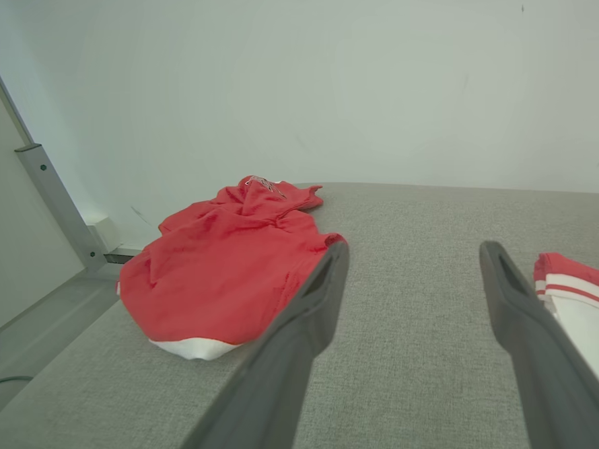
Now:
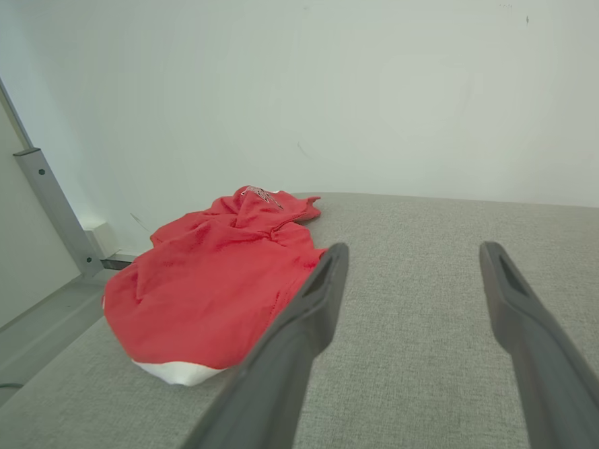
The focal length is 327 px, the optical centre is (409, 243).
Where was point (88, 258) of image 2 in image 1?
[91, 253]
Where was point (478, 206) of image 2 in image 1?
[477, 193]
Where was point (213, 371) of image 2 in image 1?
[230, 347]
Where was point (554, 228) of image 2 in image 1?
[550, 212]
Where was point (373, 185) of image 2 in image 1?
[372, 175]
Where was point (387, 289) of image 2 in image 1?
[390, 270]
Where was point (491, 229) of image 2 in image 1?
[489, 214]
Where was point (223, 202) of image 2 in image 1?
[228, 191]
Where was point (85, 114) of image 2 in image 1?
[84, 109]
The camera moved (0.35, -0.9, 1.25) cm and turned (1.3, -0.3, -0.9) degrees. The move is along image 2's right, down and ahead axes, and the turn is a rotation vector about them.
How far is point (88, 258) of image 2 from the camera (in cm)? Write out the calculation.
In image 1: (91, 253)
Lens distortion: too large to triangulate
Depth ≈ 75.5 cm
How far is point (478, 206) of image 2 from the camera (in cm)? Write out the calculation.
In image 1: (477, 193)
Lens distortion: small
Without the rotation = (477, 193) rotated by (-1.3, 0.3, 0.9) degrees = (479, 202)
Parallax in y = 202 − 206 = -4 px, too small to triangulate
Depth ≈ 45.6 cm
